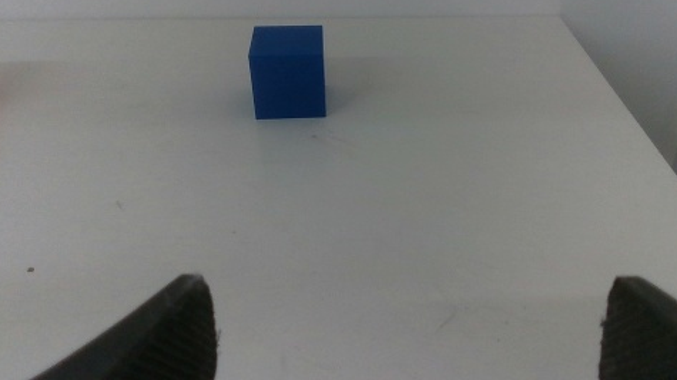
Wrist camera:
<question>To pick up the blue cube at 287,46, how wide is it across? In cm, please.</question>
<answer>5.1 cm</answer>
